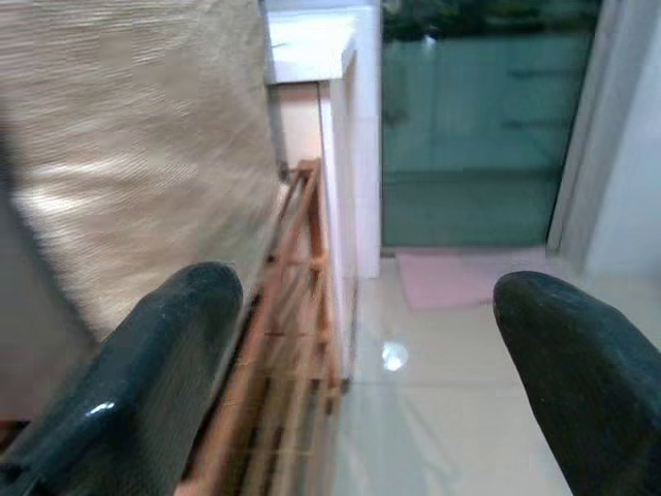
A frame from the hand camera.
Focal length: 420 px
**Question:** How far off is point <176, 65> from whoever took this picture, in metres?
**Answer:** 0.298 m

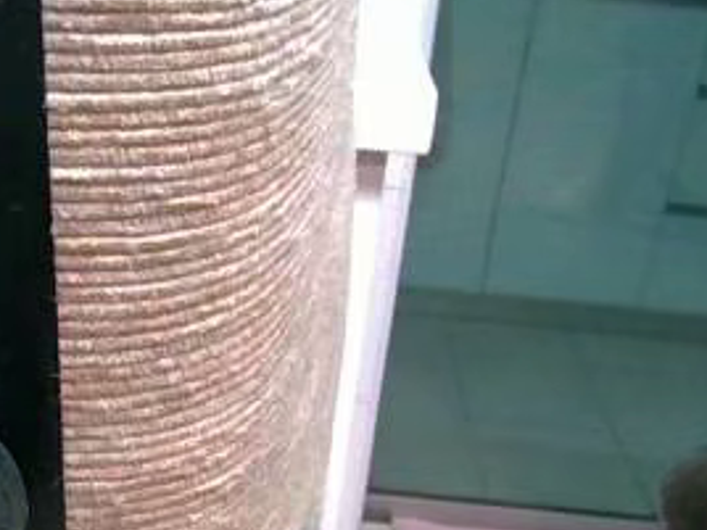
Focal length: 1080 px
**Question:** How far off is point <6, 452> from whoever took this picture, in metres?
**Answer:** 0.104 m

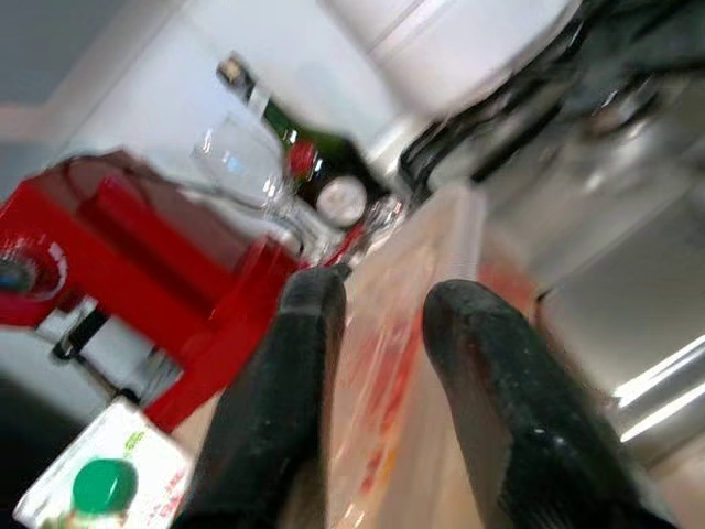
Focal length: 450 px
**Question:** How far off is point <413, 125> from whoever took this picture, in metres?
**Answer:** 0.592 m

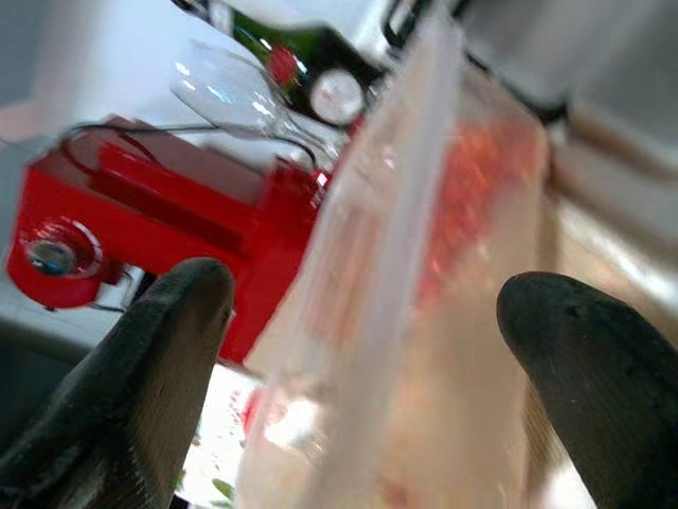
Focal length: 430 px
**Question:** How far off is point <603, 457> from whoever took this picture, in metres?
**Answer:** 0.068 m

